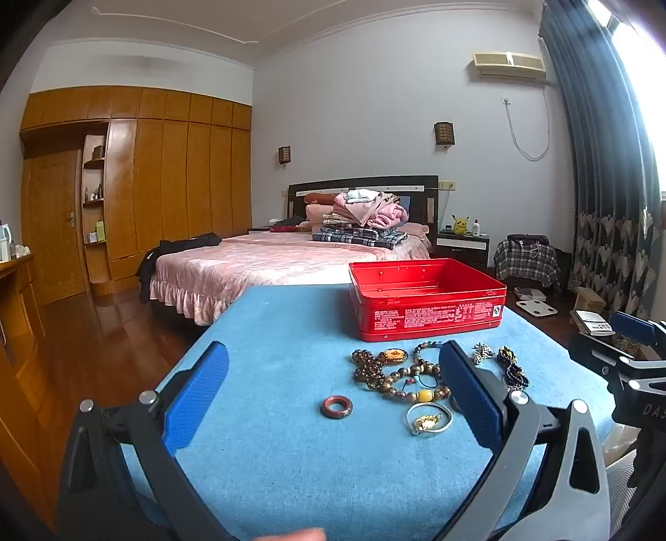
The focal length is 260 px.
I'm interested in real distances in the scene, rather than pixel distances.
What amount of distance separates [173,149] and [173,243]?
1.89 metres

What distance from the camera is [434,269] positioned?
1.852ft

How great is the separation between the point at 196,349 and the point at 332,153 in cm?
304.9

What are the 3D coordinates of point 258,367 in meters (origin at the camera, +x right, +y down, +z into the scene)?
(-0.096, 0.118, 0.297)

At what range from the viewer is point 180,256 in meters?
1.37

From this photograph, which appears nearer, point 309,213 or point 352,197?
point 352,197

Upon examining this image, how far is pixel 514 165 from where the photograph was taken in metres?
1.88

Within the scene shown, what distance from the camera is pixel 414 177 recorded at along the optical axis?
2452 mm

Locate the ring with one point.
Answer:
(336, 406)

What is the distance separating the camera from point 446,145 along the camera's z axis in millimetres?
2210

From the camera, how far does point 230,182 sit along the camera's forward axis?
3437 mm

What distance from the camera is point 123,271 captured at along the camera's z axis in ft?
7.28

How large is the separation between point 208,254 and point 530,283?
2591 mm

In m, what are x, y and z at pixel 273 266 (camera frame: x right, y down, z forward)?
(-0.250, -0.027, 1.028)

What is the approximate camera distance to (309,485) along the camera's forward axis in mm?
140

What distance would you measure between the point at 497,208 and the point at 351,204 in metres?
1.57

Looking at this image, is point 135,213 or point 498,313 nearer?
point 498,313
